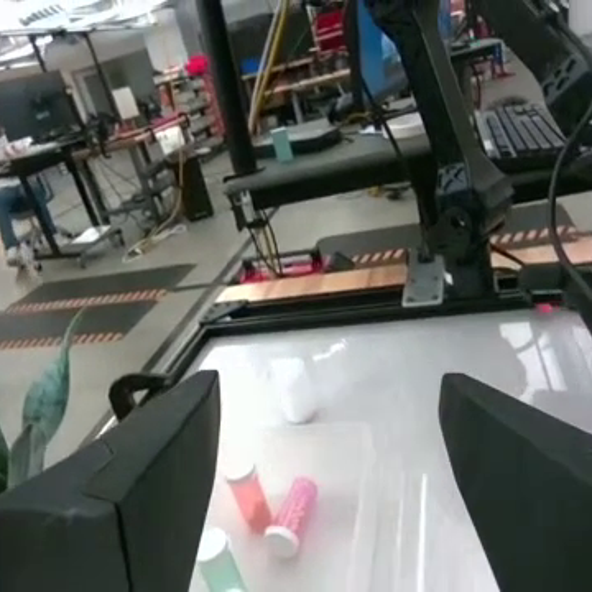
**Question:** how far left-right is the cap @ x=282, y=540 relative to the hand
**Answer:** 1.3 centimetres to the left

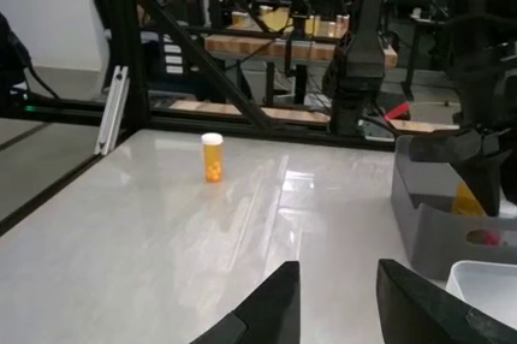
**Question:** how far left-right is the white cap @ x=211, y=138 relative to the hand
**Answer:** 13.9 centimetres to the left

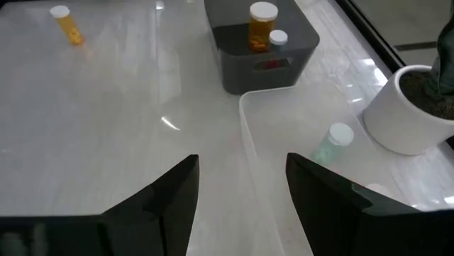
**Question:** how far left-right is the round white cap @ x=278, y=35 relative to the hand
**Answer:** 6.5 centimetres to the right

